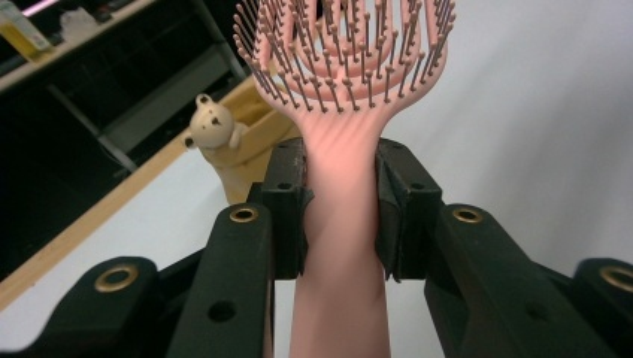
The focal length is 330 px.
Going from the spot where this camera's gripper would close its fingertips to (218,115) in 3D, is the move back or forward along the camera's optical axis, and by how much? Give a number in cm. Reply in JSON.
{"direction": "forward", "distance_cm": 8.7}

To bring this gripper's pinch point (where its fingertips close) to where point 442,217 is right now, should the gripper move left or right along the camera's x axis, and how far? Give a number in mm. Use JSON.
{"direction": "right", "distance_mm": 19}

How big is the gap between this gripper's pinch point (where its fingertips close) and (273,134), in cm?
12.4

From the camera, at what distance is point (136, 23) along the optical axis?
106.2 centimetres

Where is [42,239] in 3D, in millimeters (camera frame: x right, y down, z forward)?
(-1285, 283, 1506)

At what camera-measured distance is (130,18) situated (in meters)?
1.045

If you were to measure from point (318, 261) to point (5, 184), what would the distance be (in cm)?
174.0

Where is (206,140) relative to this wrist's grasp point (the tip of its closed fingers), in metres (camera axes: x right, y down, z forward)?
(-0.078, -0.026, 0.090)

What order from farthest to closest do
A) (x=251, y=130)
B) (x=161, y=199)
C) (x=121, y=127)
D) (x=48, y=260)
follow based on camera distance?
1. (x=121, y=127)
2. (x=48, y=260)
3. (x=161, y=199)
4. (x=251, y=130)

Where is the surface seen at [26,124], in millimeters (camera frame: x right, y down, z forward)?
(-1138, -214, 1259)

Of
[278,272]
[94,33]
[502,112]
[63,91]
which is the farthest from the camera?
[63,91]

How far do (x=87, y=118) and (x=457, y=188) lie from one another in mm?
1580

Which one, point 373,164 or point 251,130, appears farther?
point 251,130

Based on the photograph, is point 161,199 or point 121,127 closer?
point 161,199

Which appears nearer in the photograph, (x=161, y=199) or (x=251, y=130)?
(x=251, y=130)

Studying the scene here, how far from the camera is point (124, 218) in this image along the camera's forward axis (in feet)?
1.134

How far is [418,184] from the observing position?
8.0 centimetres

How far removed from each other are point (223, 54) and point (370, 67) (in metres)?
1.816

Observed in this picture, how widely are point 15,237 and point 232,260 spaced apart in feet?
6.479

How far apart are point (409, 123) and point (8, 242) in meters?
1.942

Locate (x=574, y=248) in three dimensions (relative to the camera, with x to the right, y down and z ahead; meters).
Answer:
(0.134, 0.036, 0.167)

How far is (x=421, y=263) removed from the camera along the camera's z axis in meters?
0.082

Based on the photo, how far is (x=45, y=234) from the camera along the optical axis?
4.899ft

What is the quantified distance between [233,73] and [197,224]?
1.664 meters

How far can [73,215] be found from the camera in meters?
1.464

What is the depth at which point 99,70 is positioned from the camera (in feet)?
4.566

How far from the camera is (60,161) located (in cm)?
135.9
